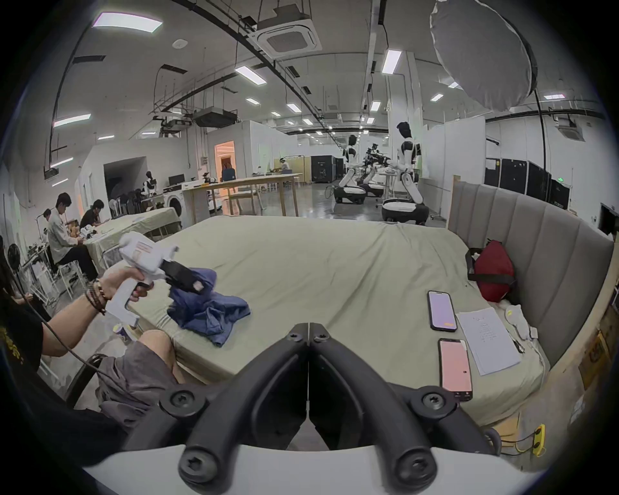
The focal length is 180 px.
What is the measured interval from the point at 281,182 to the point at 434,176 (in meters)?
2.882

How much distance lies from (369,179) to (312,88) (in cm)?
611.2

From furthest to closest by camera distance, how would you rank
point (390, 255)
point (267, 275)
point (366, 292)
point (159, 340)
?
point (390, 255)
point (267, 275)
point (366, 292)
point (159, 340)

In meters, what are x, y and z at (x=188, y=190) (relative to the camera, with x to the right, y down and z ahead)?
(-1.886, -0.889, 2.356)

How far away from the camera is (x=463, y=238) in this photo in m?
0.799

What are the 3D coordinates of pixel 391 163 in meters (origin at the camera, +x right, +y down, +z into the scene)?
(1.080, -1.118, 2.103)

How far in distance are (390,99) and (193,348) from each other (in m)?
6.851

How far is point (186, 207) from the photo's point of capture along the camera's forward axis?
2462 millimetres

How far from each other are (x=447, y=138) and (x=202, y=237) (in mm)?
3671

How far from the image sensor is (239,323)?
0.428m

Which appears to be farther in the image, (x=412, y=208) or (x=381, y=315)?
(x=412, y=208)

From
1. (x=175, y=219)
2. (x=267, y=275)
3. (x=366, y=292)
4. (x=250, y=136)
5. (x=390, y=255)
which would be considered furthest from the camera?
(x=250, y=136)

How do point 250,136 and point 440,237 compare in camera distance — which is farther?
point 250,136

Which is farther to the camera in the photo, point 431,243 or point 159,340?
point 431,243

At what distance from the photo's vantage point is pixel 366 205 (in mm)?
3785

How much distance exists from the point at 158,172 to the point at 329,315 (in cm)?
812.7

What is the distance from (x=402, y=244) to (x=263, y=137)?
26.754 feet

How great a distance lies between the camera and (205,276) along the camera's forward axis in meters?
0.406

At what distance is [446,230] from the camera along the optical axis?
0.990 m

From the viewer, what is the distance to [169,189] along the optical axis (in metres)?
2.390

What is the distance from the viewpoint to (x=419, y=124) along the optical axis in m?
2.587

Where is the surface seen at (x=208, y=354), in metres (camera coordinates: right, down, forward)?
(-0.232, 0.245, 0.334)

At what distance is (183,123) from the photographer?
16.505 feet
